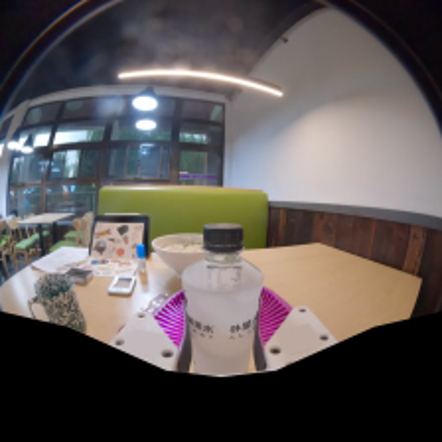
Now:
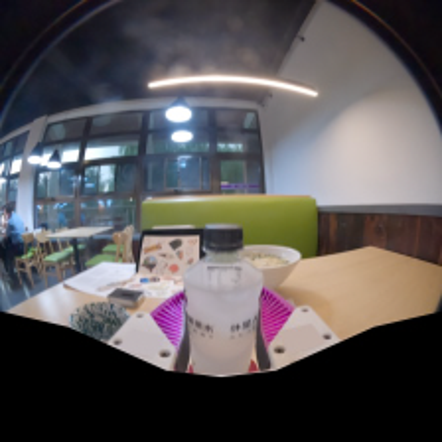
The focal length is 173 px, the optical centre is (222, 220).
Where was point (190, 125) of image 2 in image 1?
[156, 114]
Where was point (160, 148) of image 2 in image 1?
[125, 135]
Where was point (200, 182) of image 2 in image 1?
[159, 171]
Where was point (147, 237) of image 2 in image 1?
[99, 223]
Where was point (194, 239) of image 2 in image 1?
[139, 226]
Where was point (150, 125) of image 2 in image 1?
[118, 111]
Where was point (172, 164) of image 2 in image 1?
[134, 152]
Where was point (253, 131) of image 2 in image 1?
[218, 123]
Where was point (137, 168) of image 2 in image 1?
[100, 154]
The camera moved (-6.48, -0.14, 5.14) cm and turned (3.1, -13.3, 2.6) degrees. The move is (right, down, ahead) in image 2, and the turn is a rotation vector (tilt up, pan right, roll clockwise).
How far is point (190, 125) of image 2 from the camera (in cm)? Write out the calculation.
In image 1: (156, 114)
Lens distortion: too large to triangulate
Depth ≈ 284.1 cm
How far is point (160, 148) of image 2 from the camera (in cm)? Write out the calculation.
In image 1: (125, 135)
Lens distortion: too large to triangulate
Depth ≈ 282.6 cm
